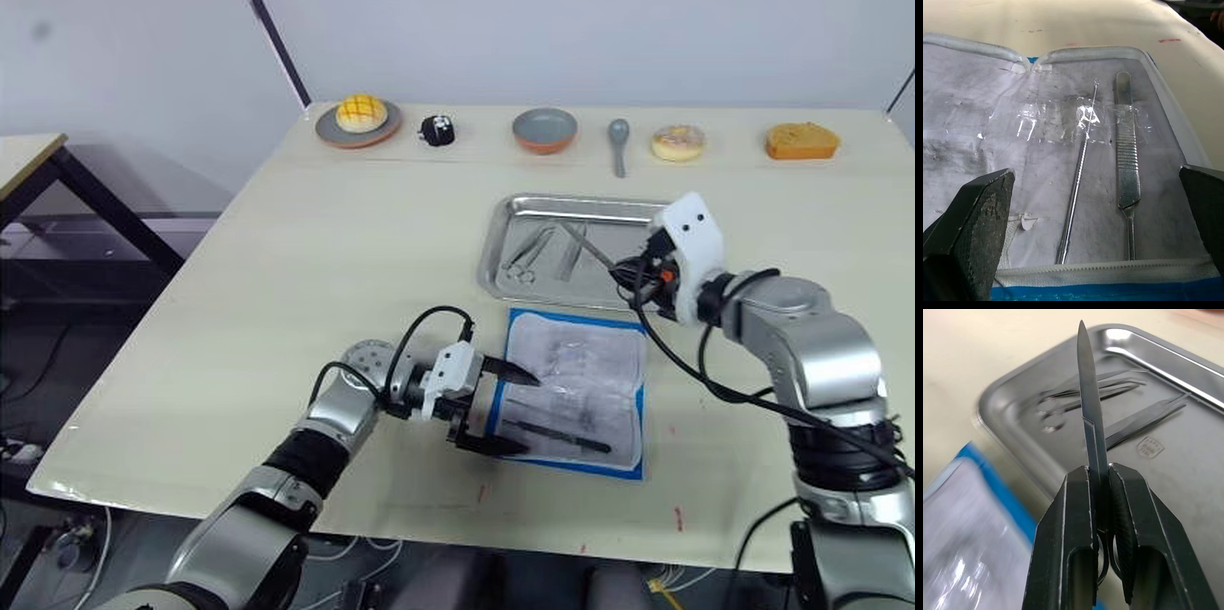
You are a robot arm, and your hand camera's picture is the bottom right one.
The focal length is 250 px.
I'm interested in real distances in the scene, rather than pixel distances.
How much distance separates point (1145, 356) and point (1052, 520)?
0.271 metres

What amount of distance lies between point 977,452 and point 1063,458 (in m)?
0.072

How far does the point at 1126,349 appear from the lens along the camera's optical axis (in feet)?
0.968

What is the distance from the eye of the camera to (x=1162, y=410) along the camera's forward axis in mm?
251

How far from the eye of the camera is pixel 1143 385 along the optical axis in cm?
27.6

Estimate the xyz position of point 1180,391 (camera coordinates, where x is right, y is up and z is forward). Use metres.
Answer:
(0.116, 0.074, 0.264)

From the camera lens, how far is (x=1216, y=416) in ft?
0.796

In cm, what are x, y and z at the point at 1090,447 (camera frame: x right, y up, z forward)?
(0.7, 0.5, 9.5)

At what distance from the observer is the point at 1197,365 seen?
250 mm

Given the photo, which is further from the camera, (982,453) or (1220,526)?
(982,453)

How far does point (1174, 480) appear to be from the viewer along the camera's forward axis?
20.3cm

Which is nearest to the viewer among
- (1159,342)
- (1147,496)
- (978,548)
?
(1147,496)

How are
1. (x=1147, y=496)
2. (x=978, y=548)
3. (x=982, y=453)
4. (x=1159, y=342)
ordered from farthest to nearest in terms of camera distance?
(x=1159, y=342) > (x=982, y=453) > (x=978, y=548) > (x=1147, y=496)

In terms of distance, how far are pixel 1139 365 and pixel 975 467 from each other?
216 millimetres

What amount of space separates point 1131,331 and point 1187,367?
83 mm

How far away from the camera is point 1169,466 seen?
21.2 cm

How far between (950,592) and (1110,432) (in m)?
0.178

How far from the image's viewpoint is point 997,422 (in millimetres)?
238

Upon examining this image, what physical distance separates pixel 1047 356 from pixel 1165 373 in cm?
13.4

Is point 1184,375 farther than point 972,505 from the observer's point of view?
Yes

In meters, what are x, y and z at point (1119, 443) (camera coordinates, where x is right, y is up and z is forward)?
(0.043, 0.014, 0.227)

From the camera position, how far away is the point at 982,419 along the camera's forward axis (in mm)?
225

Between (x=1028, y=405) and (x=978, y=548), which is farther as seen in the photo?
(x=1028, y=405)
